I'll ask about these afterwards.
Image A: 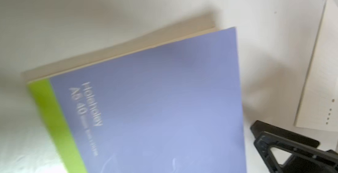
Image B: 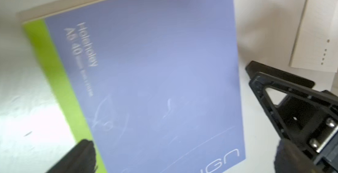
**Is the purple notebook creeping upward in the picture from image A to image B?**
Yes

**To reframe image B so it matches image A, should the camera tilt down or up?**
Up

